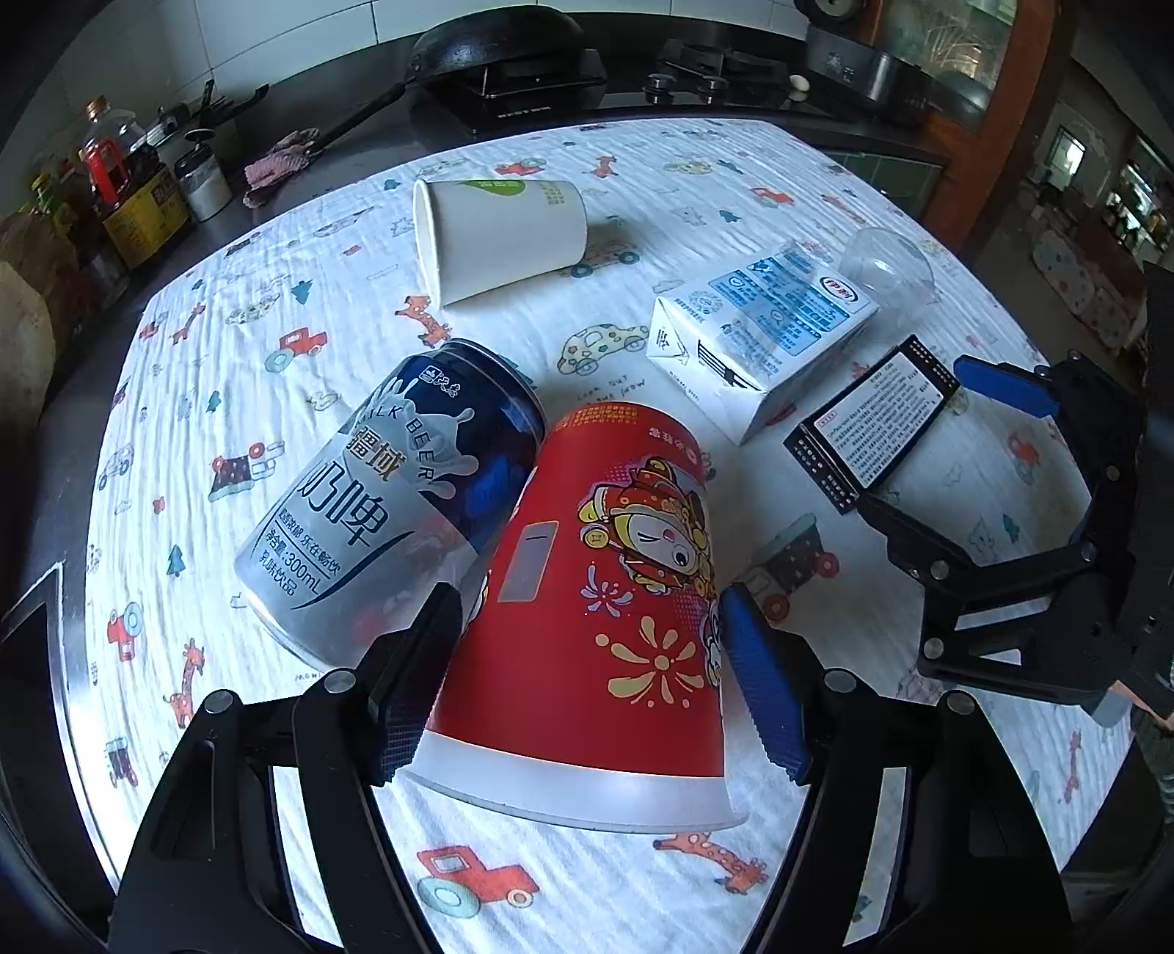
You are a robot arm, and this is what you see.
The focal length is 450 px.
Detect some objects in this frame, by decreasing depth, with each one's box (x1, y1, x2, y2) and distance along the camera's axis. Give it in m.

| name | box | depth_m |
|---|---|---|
| pink cloth | [244, 128, 319, 208] | 0.384 |
| clear plastic cup | [839, 227, 936, 327] | 0.192 |
| white paper cup | [413, 179, 587, 306] | 0.188 |
| white blue milk carton | [647, 243, 877, 444] | 0.167 |
| blue silver beverage can | [235, 339, 546, 670] | 0.119 |

